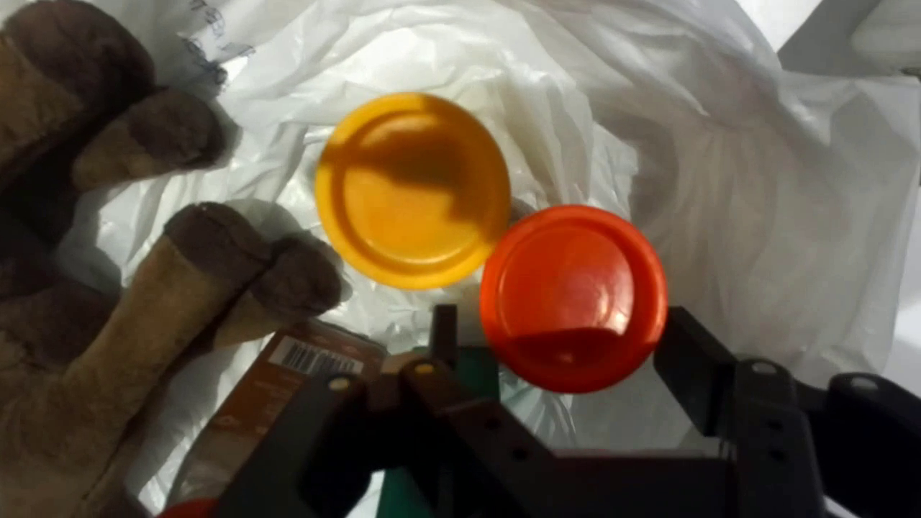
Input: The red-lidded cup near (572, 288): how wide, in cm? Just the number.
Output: 5.1
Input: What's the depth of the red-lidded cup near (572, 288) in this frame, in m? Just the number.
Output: 0.147
